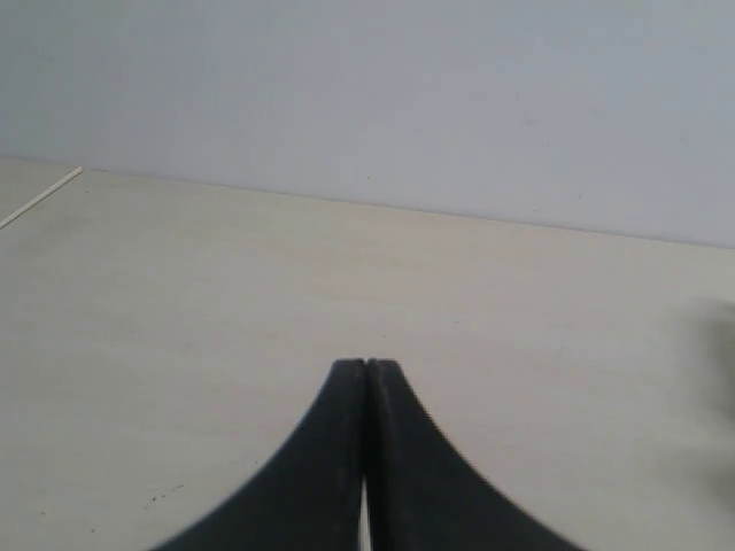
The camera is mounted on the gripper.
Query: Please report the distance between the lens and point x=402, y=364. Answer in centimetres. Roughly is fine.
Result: 45 cm
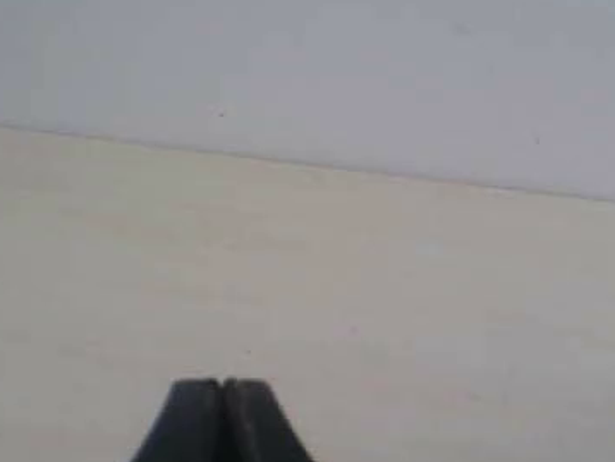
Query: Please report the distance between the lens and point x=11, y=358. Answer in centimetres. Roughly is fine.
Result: 44 cm
